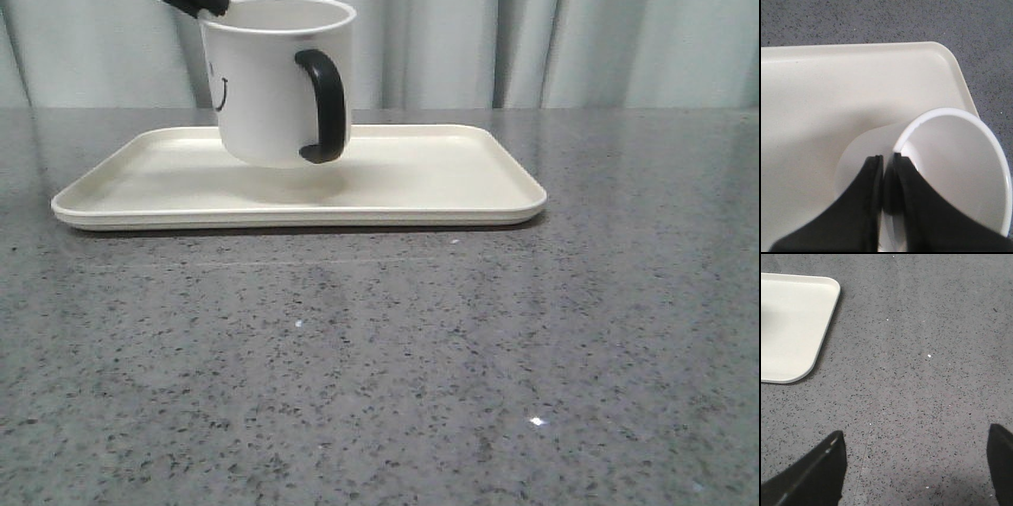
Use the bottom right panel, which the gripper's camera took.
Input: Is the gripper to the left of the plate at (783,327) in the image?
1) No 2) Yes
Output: 1
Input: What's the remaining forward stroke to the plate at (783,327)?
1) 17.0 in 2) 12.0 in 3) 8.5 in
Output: 2
